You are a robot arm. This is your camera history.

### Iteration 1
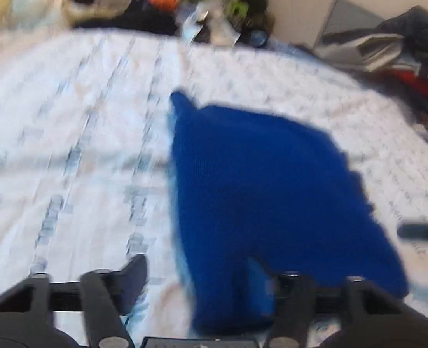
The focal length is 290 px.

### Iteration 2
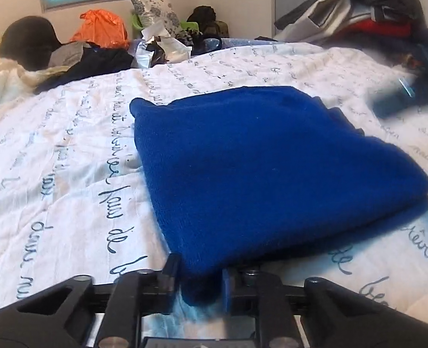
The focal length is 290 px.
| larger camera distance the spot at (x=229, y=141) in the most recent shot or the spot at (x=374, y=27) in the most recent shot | The spot at (x=374, y=27) in the most recent shot |
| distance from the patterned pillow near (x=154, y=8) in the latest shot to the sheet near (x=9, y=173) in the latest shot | 240.2cm |
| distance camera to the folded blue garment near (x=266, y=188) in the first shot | 24.1cm |
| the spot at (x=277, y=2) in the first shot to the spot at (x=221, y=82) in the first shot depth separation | 198.9cm |
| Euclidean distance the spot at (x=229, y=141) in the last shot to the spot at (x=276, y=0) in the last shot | 255.7cm |
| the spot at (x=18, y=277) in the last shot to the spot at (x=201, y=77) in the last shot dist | 49.3cm |
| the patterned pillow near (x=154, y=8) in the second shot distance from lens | 217.7cm |
